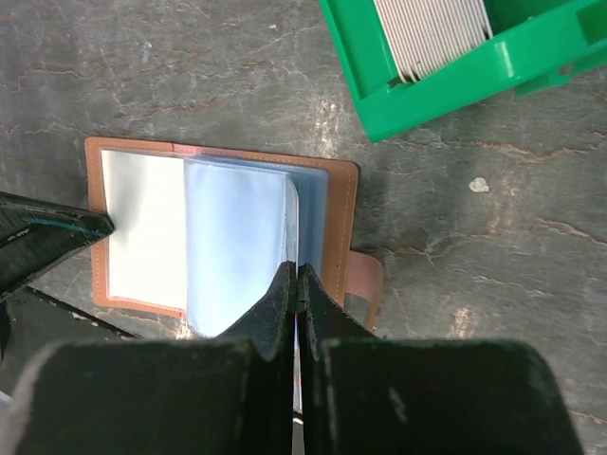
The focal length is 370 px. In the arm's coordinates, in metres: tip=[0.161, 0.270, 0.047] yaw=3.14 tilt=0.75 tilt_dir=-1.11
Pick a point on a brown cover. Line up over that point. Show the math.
Brown cover: pixel (341, 227)
Spot straight below the gripper: (321, 252)
Gap right in the image ≈ 0.009 m
Gap up in the image ≈ 0.012 m
Image right, in the arm's axes = (cos(yaw), sin(yaw)) = (cos(3.14), sin(3.14)) = (-1.000, 0.002)
Image up, in the arm's axes = (-sin(yaw), cos(yaw)) = (-0.002, -1.000)
Move = gap right × image right + gap up × image up = 0.009 × (-1.000, 0.002) + 0.012 × (-0.002, -1.000) = (-0.009, -0.012) m
New position = tip + move = (0.161, 0.270) + (-0.009, -0.012) = (0.152, 0.258) m
Distance to move = √((-0.009)² + (-0.012)²) = 0.015 m
Already lined up (within 0.02 m)? 0.015 < 0.02, so yes
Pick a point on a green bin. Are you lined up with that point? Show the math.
Green bin: pixel (379, 103)
Spot straight below the gripper: (321, 252)
Gap right in the image ≈ 0.033 m
Gap up in the image ≈ 0.063 m
Image right, in the arm's axes = (cos(yaw), sin(yaw)) = (cos(3.14), sin(3.14)) = (-1.000, 0.002)
Image up, in the arm's axes = (-sin(yaw), cos(yaw)) = (-0.002, -1.000)
Move = gap right × image right + gap up × image up = 0.033 × (-1.000, 0.002) + 0.063 × (-0.002, -1.000) = (-0.033, -0.063) m
New position = tip + move = (0.161, 0.270) + (-0.033, -0.063) = (0.128, 0.207) m
Distance to move = √((-0.033)² + (-0.063)²) = 0.071 m
Lined up (within 0.02 m)? 0.071 ≥ 0.02, so no
